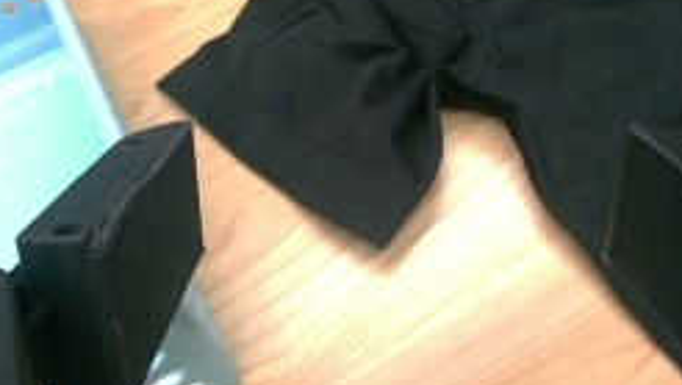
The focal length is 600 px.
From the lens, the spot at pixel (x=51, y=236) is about 7.0 cm away.
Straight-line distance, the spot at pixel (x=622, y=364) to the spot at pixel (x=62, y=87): 29.6 cm.
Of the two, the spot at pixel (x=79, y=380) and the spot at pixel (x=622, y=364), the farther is the spot at pixel (x=622, y=364).
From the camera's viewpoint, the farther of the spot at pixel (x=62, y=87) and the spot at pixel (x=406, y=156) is the spot at pixel (x=62, y=87).
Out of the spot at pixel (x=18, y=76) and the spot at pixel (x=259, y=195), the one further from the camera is the spot at pixel (x=18, y=76).
